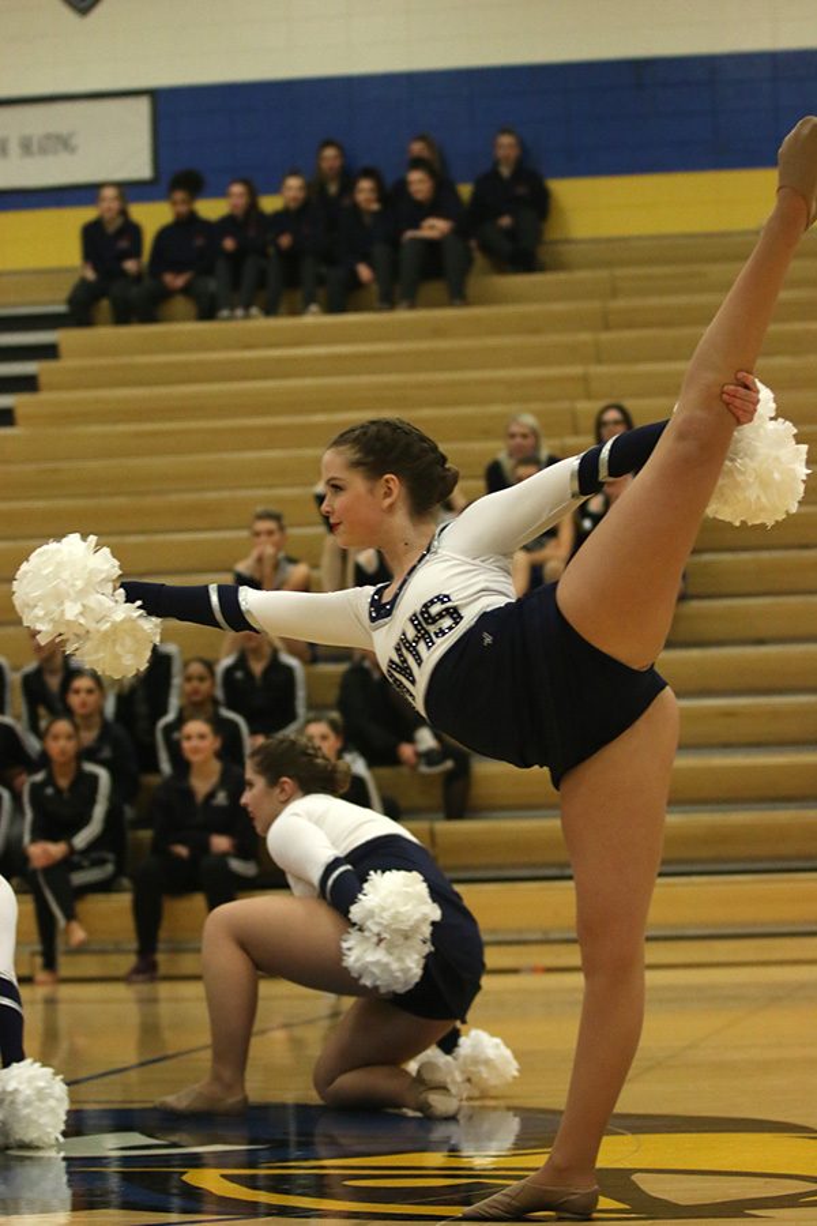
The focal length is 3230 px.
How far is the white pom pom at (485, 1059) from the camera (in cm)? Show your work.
Endpoints: (473, 1028), (494, 1094)
Actual span ≈ 18.7 cm
Apparent span = √((494 − 473)² + (1094 − 1028)²) = 69 px
Depth = focal length × actual span ÷ apparent span = 3230 × 18.7 ÷ 69 = 875.4 cm
